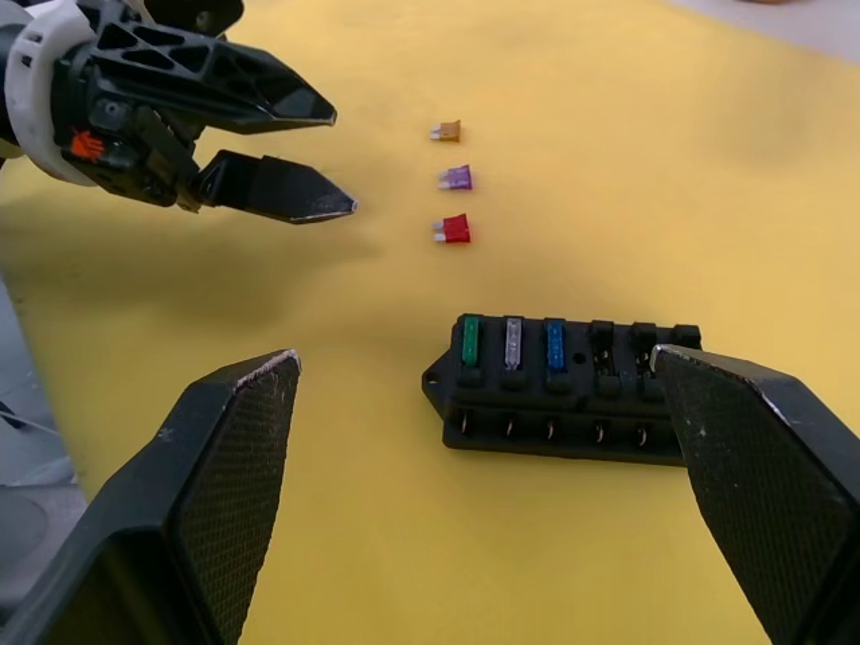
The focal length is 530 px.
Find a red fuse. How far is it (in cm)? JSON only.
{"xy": [454, 229], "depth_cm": 26.4}
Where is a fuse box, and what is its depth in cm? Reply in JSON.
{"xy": [573, 391], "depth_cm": 18.4}
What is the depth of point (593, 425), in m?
0.188
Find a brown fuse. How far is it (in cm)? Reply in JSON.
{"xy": [449, 131], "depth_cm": 32.1}
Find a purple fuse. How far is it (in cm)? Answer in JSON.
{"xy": [457, 176], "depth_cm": 29.0}
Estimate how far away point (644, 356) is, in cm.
19.2
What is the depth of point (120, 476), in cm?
6.1
